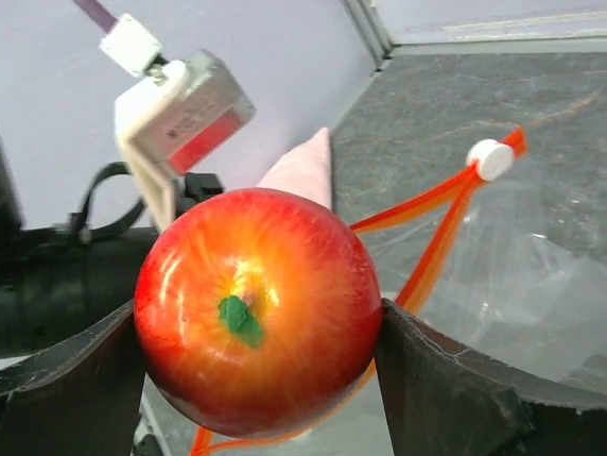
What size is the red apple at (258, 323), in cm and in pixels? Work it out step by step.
Physical size ≈ 6.9 cm
Endpoints: (258, 189), (258, 437)
Size in the image = 437 - 189 = 248 px
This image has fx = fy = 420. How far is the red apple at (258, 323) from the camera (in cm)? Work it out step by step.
Distance from the camera = focal length * physical size / size in the image = 420 * 6.9 / 248 = 11.7 cm
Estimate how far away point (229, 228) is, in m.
0.113
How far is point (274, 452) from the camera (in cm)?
44.8
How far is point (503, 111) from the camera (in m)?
0.504
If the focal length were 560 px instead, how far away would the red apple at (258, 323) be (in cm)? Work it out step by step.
Distance from the camera = focal length * physical size / size in the image = 560 * 6.9 / 248 = 15.6 cm
